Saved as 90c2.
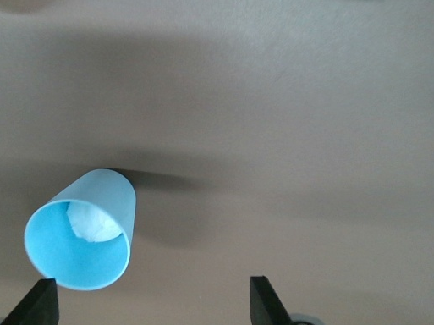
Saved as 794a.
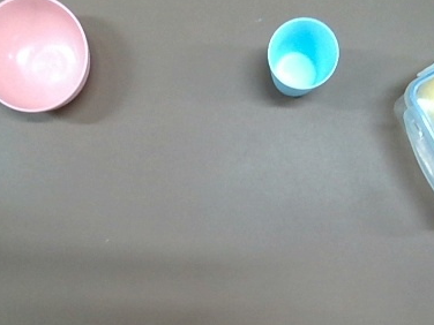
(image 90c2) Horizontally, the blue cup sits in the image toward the left.
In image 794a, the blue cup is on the right.
